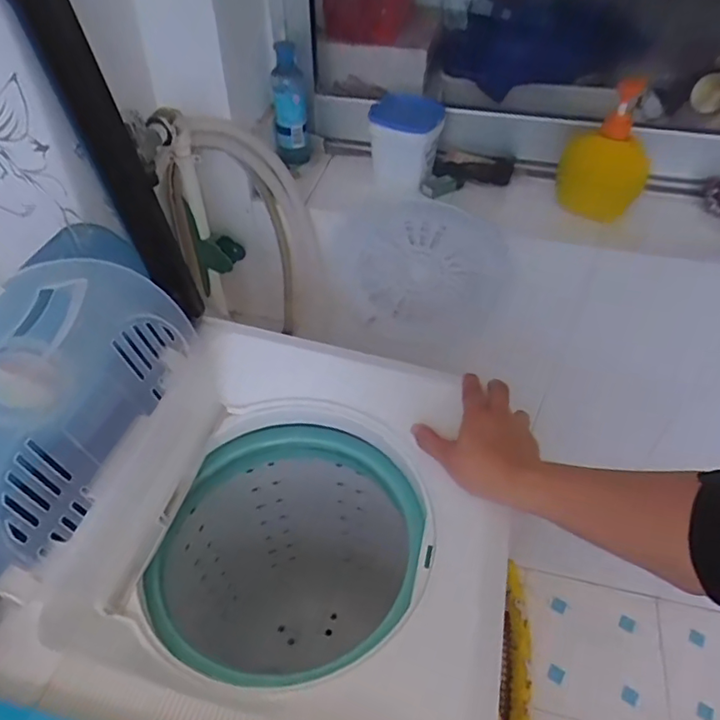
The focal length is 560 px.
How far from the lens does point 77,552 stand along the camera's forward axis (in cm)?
46.5

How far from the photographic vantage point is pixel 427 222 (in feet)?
2.40

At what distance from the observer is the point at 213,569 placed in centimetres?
73.9

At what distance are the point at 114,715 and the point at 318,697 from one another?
0.14m

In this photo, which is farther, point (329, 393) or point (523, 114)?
point (523, 114)

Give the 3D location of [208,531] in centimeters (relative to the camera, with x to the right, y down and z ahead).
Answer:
(-19.5, 22.1, 72.7)

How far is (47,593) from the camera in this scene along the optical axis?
428 mm

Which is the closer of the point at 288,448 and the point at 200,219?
the point at 288,448

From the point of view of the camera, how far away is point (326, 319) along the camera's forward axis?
91.1cm

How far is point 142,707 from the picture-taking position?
0.37m

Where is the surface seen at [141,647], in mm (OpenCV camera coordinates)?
(-166, 218, 427)

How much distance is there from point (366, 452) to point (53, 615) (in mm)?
314

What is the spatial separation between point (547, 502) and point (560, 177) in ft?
1.80

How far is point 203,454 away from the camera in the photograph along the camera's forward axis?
0.57 m

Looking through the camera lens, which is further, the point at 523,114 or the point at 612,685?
the point at 612,685

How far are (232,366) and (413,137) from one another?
386 mm

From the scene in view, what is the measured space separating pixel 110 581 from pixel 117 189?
1.113 feet

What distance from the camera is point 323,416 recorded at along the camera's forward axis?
603 millimetres

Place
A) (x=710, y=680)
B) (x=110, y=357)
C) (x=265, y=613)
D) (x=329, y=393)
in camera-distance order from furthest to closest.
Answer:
(x=710, y=680) → (x=265, y=613) → (x=329, y=393) → (x=110, y=357)

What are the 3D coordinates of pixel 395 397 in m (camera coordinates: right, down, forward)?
(0.037, 0.039, 0.593)

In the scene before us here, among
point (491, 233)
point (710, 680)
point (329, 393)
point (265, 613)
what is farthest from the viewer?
point (710, 680)

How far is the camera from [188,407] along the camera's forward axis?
0.59 meters

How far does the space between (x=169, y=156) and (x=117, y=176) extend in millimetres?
245
